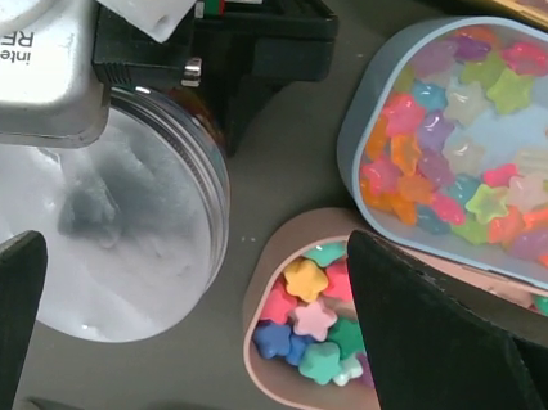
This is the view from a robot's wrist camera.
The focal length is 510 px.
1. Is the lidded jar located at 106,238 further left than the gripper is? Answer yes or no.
Yes.
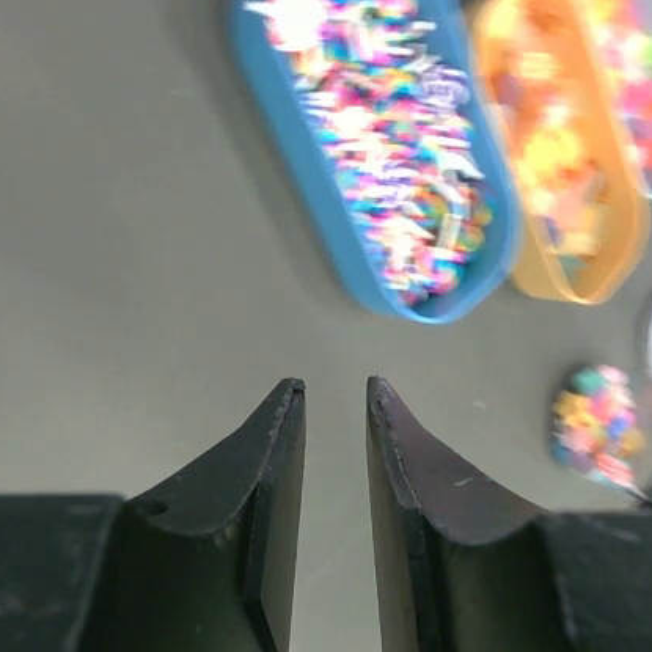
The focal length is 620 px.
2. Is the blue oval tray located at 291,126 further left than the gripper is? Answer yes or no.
Yes.
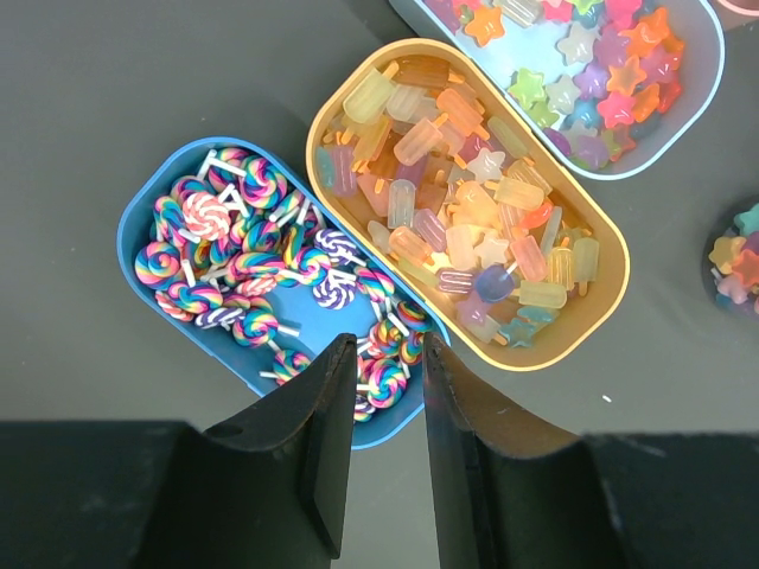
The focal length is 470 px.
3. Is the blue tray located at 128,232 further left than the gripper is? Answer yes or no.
Yes.
